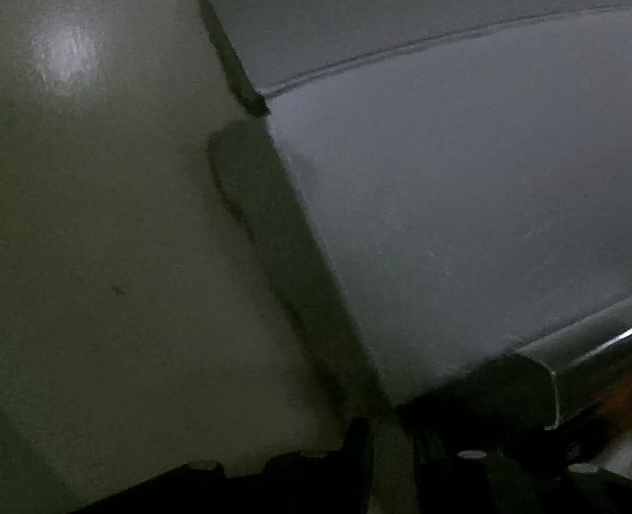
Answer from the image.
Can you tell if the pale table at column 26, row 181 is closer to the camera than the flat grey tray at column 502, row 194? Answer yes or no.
Yes

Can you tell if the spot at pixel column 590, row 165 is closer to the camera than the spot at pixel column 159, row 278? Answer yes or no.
No

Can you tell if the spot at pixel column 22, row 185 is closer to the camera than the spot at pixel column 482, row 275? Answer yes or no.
Yes

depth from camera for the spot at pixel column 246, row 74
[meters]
0.133 m

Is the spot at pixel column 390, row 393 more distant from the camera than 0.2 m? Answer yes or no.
No

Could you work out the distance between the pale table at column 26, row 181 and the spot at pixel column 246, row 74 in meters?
0.070 m

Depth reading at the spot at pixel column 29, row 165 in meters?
0.129 m

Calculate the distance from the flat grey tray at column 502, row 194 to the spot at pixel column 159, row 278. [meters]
0.108 m

